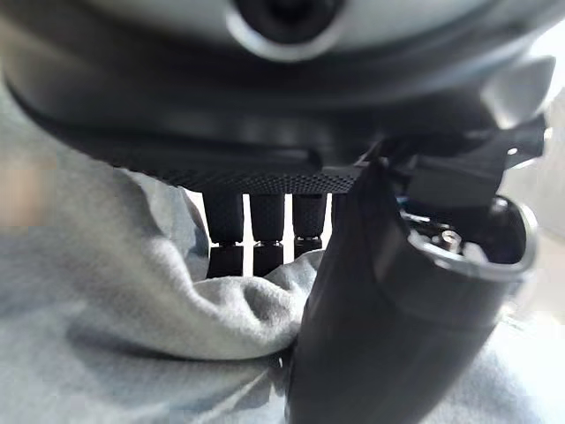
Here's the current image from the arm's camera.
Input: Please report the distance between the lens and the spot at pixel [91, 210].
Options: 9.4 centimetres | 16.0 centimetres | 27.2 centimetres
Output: 9.4 centimetres
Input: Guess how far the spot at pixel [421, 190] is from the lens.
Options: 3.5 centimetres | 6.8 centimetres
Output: 6.8 centimetres
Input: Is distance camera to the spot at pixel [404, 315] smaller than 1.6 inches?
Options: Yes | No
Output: No
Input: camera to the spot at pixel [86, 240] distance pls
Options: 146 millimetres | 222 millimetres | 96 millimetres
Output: 96 millimetres
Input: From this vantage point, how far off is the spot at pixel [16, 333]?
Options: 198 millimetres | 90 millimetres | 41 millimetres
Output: 90 millimetres
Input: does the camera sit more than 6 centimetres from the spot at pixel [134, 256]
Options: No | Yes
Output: Yes
